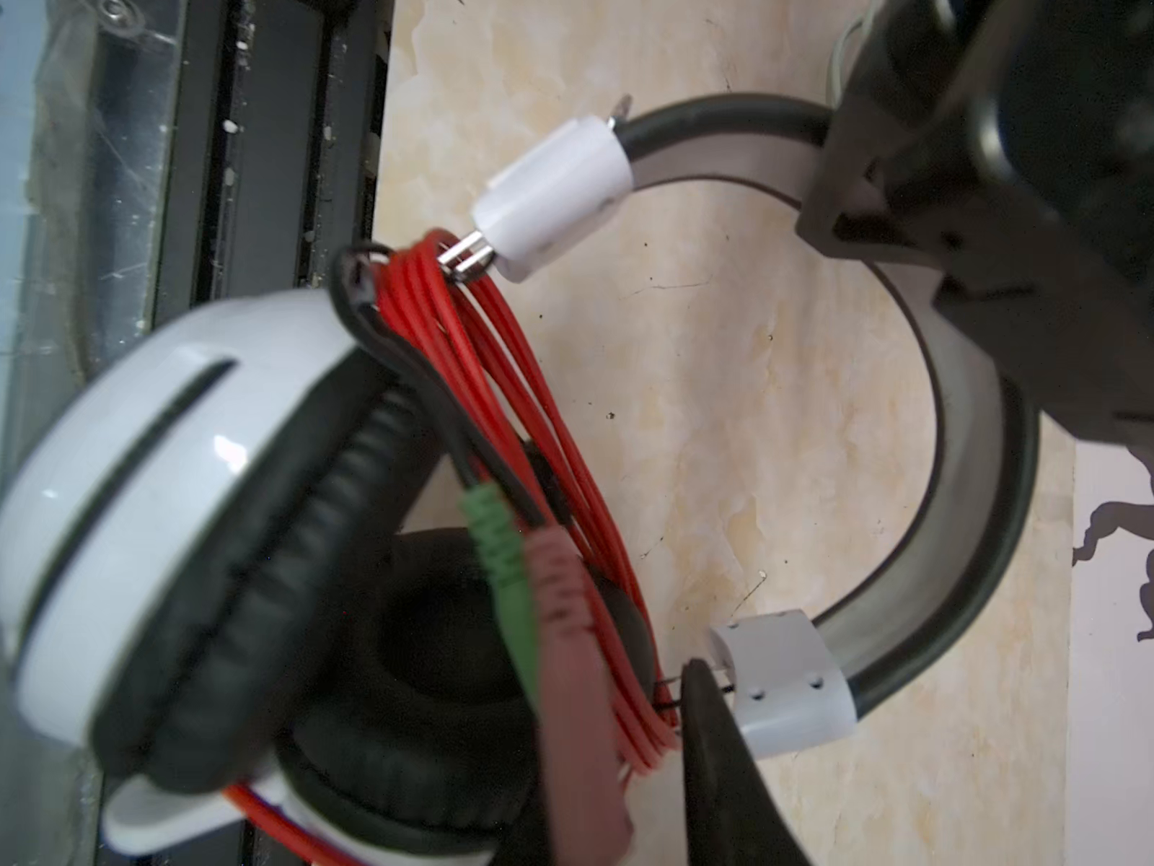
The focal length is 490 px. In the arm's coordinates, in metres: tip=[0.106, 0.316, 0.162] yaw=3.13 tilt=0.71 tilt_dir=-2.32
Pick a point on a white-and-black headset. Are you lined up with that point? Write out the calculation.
White-and-black headset: at (160, 481)
Spot straight below the gripper: (473, 540)
Gap right in the picture ~ -0.073 m
Gap up in the picture ~ 0.040 m
Picture right, in the arm's axes = (cos(yaw), sin(yaw)) = (cos(3.13), sin(3.13)) = (-1.000, 0.012)
Picture up, in the arm's axes = (-sin(yaw), cos(yaw)) = (-0.012, -1.000)
Move = gap right * picture right + gap up * picture up = -0.073 * (-1.000, 0.012) + 0.040 * (-0.012, -1.000) = (0.073, -0.041) m
Target = tip + move = (0.106, 0.316) + (0.073, -0.041) = (0.179, 0.275) m
Distance to move = sqrt(0.073**2 + (-0.041)**2) = 0.084 m
Lined up (within 0.02 m)? 0.084 >= 0.02, so no
